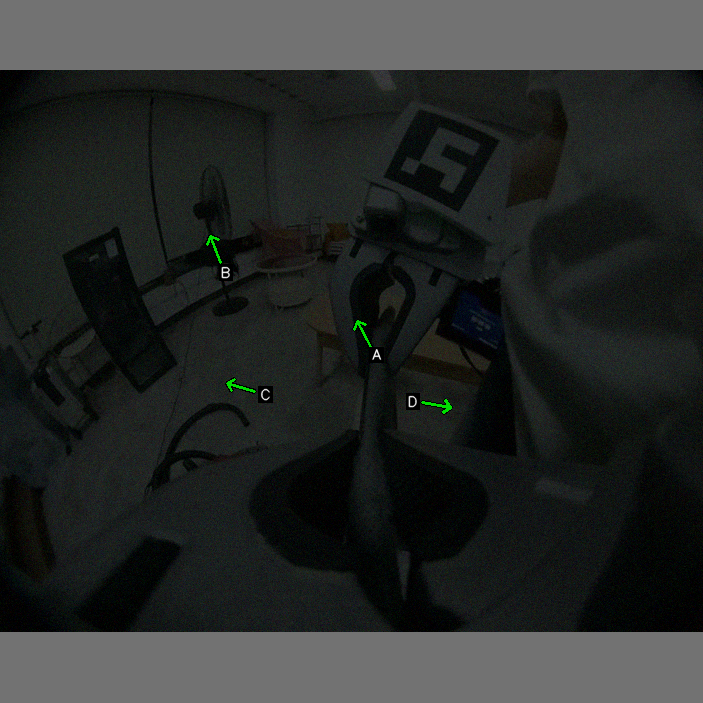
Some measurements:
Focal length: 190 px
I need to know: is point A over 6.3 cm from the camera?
Yes.
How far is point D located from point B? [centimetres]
250.0 cm.
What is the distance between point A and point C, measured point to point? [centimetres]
128.4 cm.
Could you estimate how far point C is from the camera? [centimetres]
111.9 cm.
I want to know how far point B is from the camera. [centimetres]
143.2 cm.
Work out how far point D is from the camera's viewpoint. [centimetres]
101.1 cm.
